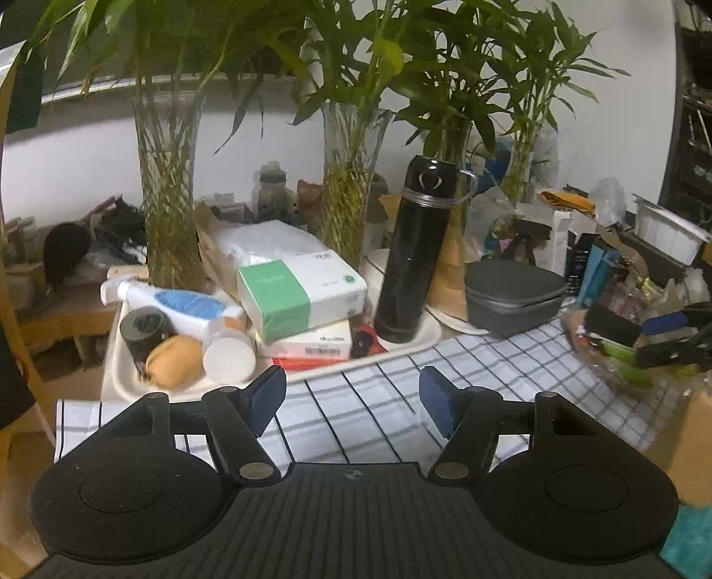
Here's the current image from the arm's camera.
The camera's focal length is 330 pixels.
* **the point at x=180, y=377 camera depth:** 11.5 in.
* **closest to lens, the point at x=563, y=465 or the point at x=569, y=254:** The point at x=563, y=465.
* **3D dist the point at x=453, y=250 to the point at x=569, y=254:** 14.4 in.
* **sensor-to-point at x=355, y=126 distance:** 16.0 in.
